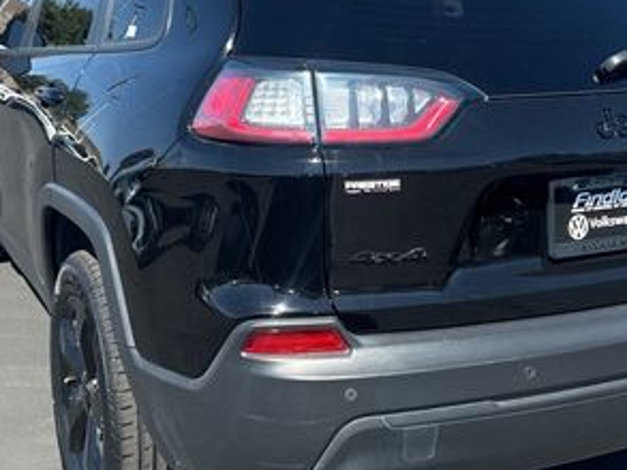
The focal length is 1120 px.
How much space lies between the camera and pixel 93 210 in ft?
9.94

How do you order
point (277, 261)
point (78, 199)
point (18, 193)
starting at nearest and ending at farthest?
point (277, 261) → point (78, 199) → point (18, 193)

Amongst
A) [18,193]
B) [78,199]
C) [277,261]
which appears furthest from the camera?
[18,193]

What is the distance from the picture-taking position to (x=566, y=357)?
8.55 ft

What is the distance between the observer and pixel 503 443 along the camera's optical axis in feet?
8.49

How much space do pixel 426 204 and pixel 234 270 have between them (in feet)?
1.47

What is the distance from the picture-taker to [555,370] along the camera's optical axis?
8.53ft

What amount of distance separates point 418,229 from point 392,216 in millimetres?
70

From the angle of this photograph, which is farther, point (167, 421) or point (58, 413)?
point (58, 413)

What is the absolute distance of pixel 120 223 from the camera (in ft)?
9.29

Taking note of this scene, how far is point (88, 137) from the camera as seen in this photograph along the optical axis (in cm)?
311

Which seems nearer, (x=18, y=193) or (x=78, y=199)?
(x=78, y=199)

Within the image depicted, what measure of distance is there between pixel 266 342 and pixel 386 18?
0.81 metres

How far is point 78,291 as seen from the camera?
10.6 ft

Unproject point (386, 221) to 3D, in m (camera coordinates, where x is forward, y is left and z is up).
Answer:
(2.45, -0.16, 0.03)

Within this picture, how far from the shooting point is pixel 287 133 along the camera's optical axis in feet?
7.97

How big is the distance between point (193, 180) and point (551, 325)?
89 centimetres

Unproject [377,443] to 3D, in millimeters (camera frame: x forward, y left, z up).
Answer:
(2487, -141, -457)

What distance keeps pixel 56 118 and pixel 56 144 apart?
90 mm

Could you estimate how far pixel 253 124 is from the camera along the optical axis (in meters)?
2.46

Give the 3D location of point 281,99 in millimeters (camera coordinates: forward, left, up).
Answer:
(2454, 70, 298)

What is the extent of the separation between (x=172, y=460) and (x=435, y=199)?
91 centimetres
